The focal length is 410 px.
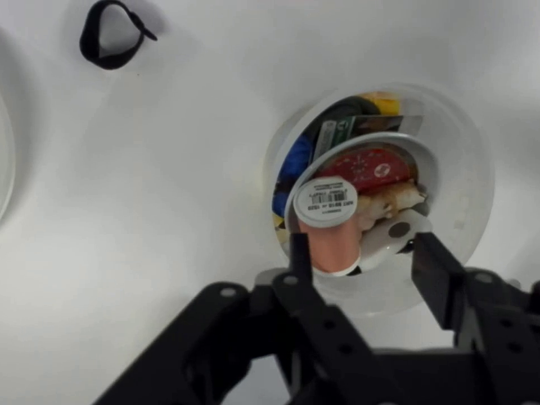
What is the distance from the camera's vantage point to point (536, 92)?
0.904 ft

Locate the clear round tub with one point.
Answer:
(464, 186)

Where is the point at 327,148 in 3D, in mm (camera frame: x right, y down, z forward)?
(33, -31, 236)

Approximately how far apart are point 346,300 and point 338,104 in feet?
0.415

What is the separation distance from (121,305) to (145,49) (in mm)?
149

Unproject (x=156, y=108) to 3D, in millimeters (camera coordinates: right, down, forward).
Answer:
(-61, -51, 225)

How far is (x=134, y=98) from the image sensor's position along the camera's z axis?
0.726 feet

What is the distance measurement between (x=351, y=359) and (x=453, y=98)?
0.226m

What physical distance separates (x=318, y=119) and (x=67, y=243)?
0.516 feet

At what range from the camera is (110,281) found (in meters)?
0.249

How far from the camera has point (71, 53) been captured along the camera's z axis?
20.9 cm

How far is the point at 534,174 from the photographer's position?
0.296 metres

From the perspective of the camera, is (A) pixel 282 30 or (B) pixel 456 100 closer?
(A) pixel 282 30

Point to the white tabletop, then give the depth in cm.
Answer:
(151, 169), 23.5 cm

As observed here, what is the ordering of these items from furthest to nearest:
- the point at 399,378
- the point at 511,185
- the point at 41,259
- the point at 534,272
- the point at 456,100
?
1. the point at 534,272
2. the point at 511,185
3. the point at 456,100
4. the point at 41,259
5. the point at 399,378

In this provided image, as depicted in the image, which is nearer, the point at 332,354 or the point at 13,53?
the point at 332,354

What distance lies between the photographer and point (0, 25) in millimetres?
199

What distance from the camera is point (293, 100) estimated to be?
0.241 m

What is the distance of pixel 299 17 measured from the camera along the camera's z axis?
227 millimetres

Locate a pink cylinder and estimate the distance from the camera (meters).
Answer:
(334, 248), 0.227 meters
